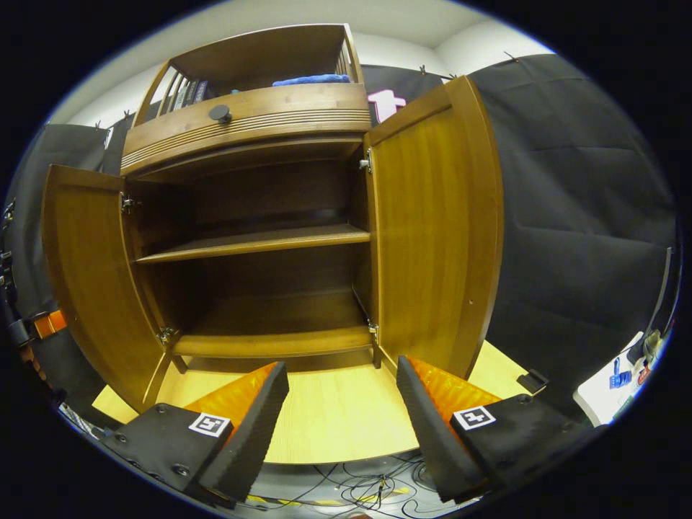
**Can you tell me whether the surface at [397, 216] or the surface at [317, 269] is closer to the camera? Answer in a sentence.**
Of the surface at [397, 216] and the surface at [317, 269], the one in front from the camera's view is the surface at [397, 216].

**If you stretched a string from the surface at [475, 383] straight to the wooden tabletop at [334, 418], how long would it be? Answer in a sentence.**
The estimated distance from the wooden tabletop at [334, 418] to the surface at [475, 383] is 0.362 meters.

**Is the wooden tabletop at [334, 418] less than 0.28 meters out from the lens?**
no

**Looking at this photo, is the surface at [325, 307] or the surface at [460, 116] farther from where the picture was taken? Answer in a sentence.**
Comparing how far the surface at [325, 307] and the surface at [460, 116] are from the camera, the farther is the surface at [325, 307].

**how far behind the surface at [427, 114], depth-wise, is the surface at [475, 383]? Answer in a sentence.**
The surface at [475, 383] is more remote from the camera than the surface at [427, 114] by 0.221 meters.

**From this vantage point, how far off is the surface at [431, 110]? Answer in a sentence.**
The depth of the surface at [431, 110] is 0.203 meters.

